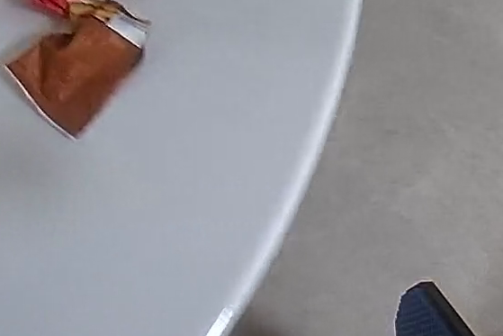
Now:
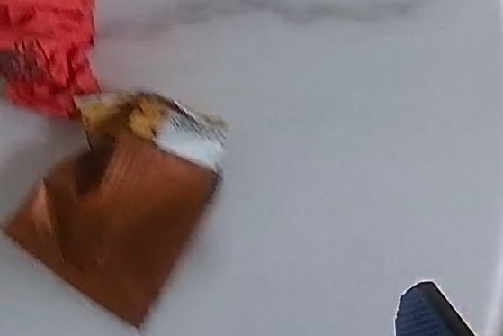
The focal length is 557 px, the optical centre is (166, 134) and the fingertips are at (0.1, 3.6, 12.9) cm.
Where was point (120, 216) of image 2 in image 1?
[78, 66]
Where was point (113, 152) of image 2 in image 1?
[82, 28]
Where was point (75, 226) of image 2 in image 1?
[50, 70]
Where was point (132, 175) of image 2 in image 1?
[90, 42]
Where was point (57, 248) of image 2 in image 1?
[37, 85]
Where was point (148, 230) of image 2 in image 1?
[93, 79]
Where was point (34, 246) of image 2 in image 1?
[24, 81]
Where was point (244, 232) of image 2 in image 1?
[152, 86]
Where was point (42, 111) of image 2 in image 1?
[48, 9]
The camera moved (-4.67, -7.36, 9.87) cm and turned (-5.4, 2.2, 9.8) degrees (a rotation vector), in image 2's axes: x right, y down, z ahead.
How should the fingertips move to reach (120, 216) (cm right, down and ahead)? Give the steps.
Same point in image 1: (78, 66)
Lens distortion: small
With the camera's turn undone = (78, 66) rotated by (5.4, -2.2, -9.8) degrees = (39, 30)
Shift in y = 30 − 216 = -186 px
Pixels from centre = 30 − 134 = -104 px
Depth = (focal length × move down − pixels from centre × move ahead) / shift = (557 × (-7.36) − (-104) × 9.87) / (-186) = (-4099.52 − (-1026.48)) / (-186) = -3073.04 / (-186) = 16.5 cm
Right of the camera = (x − centre x) × depth / focal length = (120 − 166) × 16.5 / 557 = -1.4 cm
Down from the camera = (y − centre y) × depth / focal length = (216 − 134) × 16.5 / 557 = 2.4 cm
From the fingertips = (right, down, depth) − fingertips = (-1.4, 2.4, 16.5) − (0.1, 3.6, 12.9) = (-1.5, -1.2, 3.6) cm
If I closed now, would that point be between the fingertips? no
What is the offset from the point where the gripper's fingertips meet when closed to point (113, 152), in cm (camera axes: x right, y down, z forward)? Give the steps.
Same point in image 1: (82, 28)
Lens distortion: small
With the camera's turn undone = (82, 28) rotated by (5.4, -2.2, -9.8) degrees = (36, -10)
Shift in y = -10 − 152 = -162 px
Pixels from centre = -10 − 134 = -144 px
Depth = (focal length × move down − pixels from centre × move ahead) / shift = (557 × (-7.36) − (-144) × 9.87) / (-162) = (-4099.52 − (-1421.28)) / (-162) = -2678.24 / (-162) = 16.5 cm
Right of the camera = (x − centre x) × depth / focal length = (113 − 166) × 16.5 / 557 = -1.6 cm
Down from the camera = (y − centre y) × depth / focal length = (152 − 134) × 16.5 / 557 = 0.5 cm
From the fingertips = (right, down, depth) − fingertips = (-1.6, 0.5, 16.5) − (0.1, 3.6, 12.9) = (-1.7, -3.1, 3.6) cm
If I closed now, would that point be between the fingertips? no
